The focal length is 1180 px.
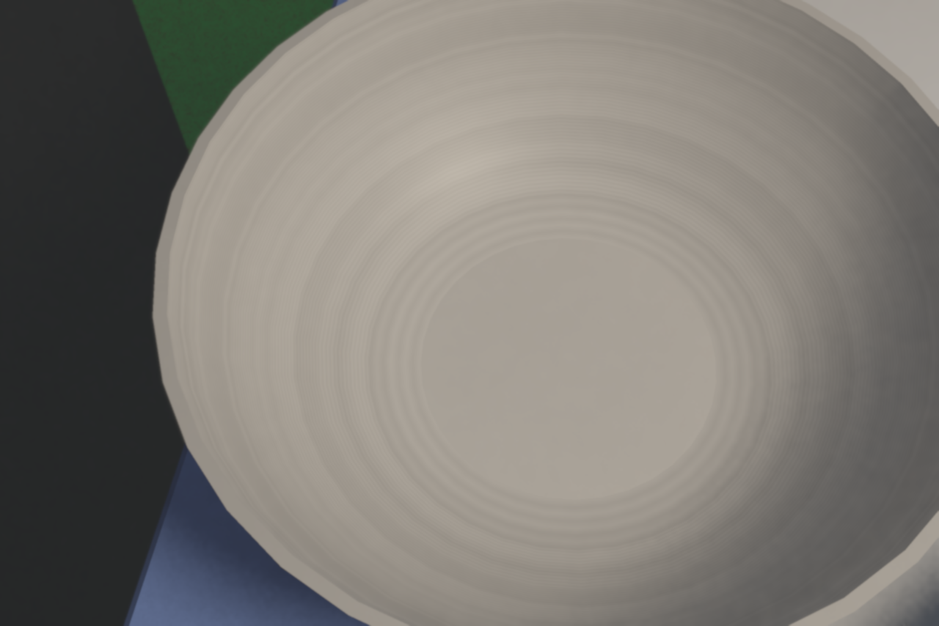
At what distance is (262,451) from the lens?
0.26 m

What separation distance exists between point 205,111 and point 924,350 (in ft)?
4.41

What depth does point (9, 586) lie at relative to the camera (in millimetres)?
642

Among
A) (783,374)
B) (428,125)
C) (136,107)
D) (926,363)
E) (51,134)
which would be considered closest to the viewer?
(926,363)

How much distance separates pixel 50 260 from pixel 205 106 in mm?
923

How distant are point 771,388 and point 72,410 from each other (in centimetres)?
49.7

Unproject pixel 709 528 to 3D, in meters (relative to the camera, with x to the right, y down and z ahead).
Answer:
(0.056, 0.050, 0.276)

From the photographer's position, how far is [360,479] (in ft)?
0.92

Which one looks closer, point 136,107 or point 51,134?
point 51,134

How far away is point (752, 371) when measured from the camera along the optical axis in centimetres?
30.1

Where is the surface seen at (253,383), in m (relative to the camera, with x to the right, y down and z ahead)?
(-0.050, 0.016, 0.276)

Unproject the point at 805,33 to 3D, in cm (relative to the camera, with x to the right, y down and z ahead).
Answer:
(8.4, -7.0, 29.5)

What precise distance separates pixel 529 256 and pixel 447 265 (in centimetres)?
2.2

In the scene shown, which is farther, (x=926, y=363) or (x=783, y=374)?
(x=783, y=374)

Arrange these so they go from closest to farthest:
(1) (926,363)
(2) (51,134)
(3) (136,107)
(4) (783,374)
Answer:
(1) (926,363), (4) (783,374), (2) (51,134), (3) (136,107)

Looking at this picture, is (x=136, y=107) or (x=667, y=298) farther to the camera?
(x=136, y=107)

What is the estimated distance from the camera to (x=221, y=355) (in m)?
0.27

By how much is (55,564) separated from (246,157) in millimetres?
486

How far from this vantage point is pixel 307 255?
30.3cm

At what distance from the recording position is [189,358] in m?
0.26

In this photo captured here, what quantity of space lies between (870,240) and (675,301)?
0.05m

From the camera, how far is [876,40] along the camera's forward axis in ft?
1.19

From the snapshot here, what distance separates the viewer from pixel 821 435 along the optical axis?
0.28 metres
